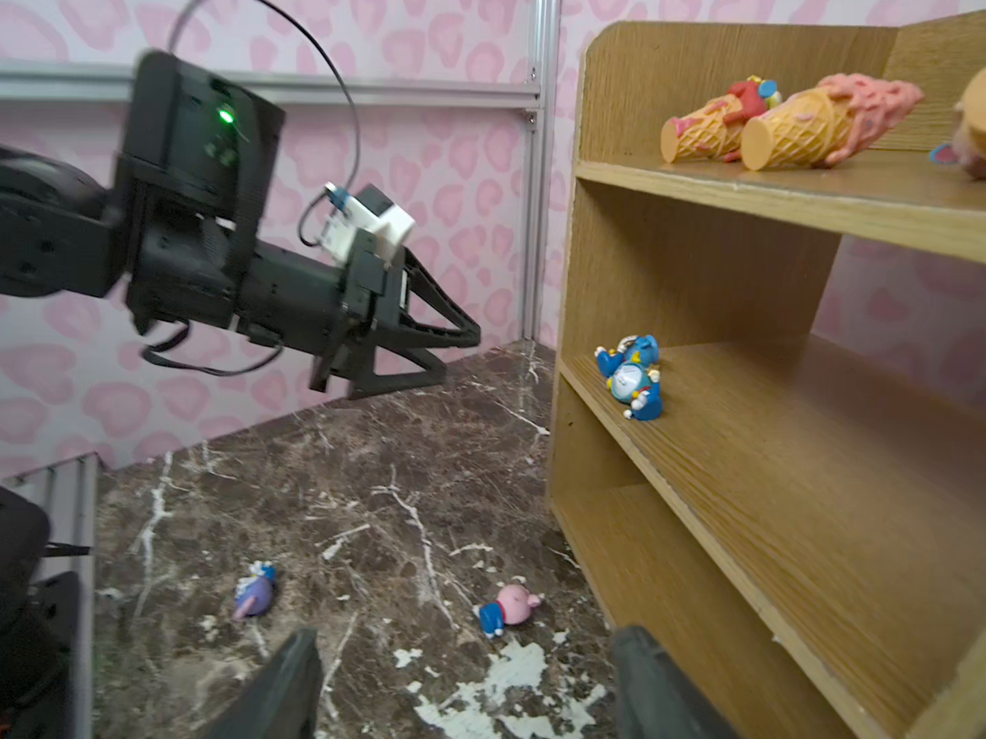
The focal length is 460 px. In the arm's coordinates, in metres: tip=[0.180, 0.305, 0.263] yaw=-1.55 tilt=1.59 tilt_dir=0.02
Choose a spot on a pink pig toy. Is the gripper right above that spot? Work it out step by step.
Pink pig toy: at (508, 605)
Going straight down, the gripper lands: below the picture
Error right in the picture ~ 0.030 m
Error up in the picture ~ 0.205 m
Picture right, in the arm's axes = (cos(yaw), sin(yaw)) = (cos(-1.55), sin(-1.55)) = (0.021, -1.000)
Picture up, in the arm's axes = (-sin(yaw), cos(yaw)) = (1.000, 0.021)
Move = error right * picture right + error up * picture up = 0.030 * (0.021, -1.000) + 0.205 * (1.000, 0.021) = (0.206, -0.026) m
Goal = tip + move = (0.180, 0.305) + (0.206, -0.026) = (0.386, 0.279) m
Length of the move = sqrt(0.206**2 + (-0.026)**2) = 0.208 m
Lined up (within 0.02 m)? 0.208 >= 0.02, so no
